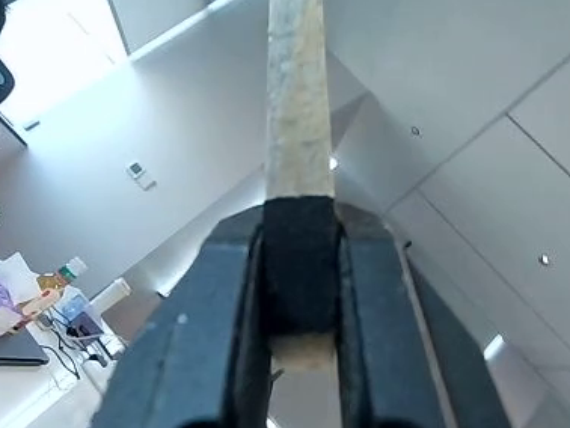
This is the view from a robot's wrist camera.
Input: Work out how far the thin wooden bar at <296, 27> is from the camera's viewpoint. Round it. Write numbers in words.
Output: ten centimetres
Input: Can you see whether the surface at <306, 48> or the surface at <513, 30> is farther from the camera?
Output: the surface at <513, 30>
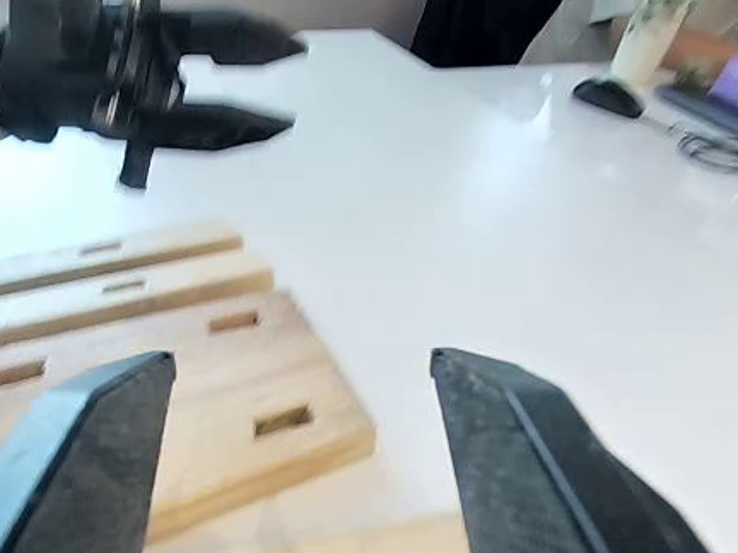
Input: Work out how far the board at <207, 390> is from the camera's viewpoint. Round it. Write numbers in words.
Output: twenty-eight centimetres
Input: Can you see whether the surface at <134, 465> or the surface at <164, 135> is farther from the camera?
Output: the surface at <164, 135>
